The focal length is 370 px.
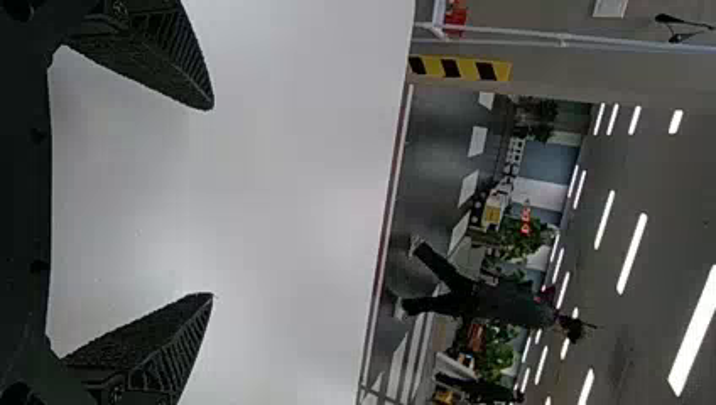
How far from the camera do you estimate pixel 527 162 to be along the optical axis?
11.997 metres

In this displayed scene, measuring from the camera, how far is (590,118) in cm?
1160.0

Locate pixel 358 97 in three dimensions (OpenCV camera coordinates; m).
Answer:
(0.001, -0.116, 0.406)

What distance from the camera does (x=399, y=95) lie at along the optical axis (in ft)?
1.694

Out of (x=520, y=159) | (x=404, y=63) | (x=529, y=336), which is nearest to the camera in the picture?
(x=404, y=63)

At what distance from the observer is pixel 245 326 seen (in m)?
0.313

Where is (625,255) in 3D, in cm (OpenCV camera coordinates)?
(424.4, 87.0, 574.6)

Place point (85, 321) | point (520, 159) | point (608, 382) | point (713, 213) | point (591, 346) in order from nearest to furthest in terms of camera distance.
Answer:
1. point (85, 321)
2. point (713, 213)
3. point (608, 382)
4. point (591, 346)
5. point (520, 159)

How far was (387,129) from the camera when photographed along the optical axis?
50.2cm

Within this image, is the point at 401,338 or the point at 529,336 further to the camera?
the point at 529,336

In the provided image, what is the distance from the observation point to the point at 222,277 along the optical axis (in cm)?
27.3

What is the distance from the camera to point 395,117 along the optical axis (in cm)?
52.1

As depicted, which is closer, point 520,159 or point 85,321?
point 85,321

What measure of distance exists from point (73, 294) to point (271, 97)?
0.579ft

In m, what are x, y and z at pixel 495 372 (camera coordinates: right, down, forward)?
(3.611, 4.504, 9.544)

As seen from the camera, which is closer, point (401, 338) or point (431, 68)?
point (431, 68)

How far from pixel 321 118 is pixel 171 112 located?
161mm

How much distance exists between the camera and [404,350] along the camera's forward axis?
491.6cm

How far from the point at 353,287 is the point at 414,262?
404.2 centimetres

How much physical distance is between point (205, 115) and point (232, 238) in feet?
0.309

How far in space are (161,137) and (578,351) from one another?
8.302m

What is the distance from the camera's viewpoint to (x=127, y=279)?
0.668 feet

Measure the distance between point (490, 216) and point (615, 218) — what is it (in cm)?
247.0
